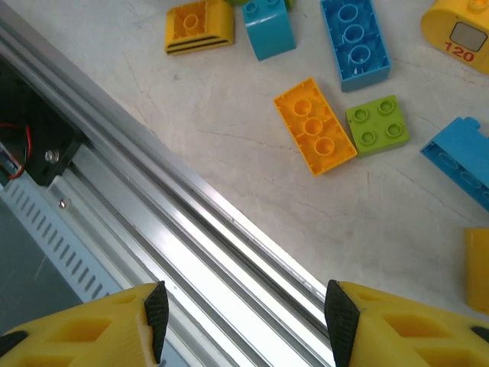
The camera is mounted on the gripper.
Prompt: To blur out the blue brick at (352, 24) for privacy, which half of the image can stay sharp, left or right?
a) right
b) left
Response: b

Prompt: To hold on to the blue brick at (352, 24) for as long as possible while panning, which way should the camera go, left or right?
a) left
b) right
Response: b

